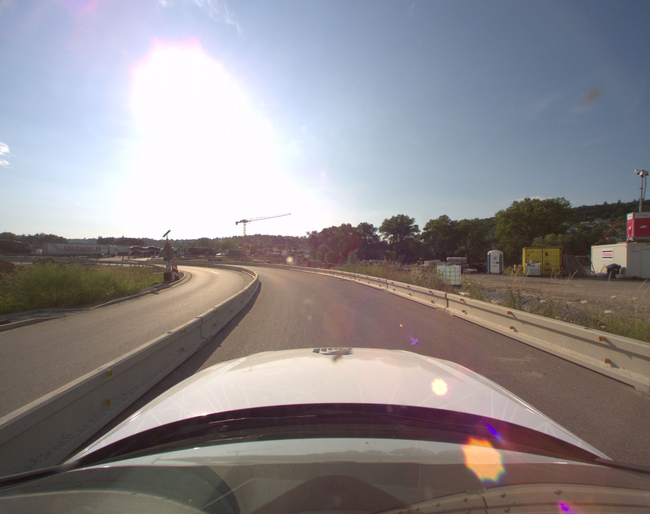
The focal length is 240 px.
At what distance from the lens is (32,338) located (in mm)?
5201

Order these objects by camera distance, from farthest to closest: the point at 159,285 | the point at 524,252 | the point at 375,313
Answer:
the point at 524,252, the point at 159,285, the point at 375,313

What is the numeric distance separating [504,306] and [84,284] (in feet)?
44.8

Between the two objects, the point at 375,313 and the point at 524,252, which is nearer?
the point at 375,313

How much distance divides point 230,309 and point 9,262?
16.4m

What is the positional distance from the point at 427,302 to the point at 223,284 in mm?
12729

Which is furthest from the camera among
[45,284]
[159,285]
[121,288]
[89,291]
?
[159,285]

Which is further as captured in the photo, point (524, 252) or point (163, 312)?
point (524, 252)

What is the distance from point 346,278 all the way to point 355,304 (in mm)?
7806

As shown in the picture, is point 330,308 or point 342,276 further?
point 342,276

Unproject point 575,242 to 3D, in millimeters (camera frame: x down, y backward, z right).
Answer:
(-4073, -79029, 79905)

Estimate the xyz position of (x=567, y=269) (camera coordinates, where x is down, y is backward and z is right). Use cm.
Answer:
(114, -2055, 2009)

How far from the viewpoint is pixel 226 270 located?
30298mm

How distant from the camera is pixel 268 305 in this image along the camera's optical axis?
25.9 ft

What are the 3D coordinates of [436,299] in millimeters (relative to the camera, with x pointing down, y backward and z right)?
(1233, -6861, 3009)

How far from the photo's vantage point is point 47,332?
574cm

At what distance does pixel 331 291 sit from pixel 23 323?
930 cm

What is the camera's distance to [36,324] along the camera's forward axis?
6.53 m

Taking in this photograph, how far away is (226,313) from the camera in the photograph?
19.6 ft

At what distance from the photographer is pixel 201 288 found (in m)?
13.4

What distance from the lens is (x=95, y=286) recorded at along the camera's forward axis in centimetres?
974

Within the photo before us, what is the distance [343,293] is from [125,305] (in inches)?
322

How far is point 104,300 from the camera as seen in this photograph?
32.4 feet
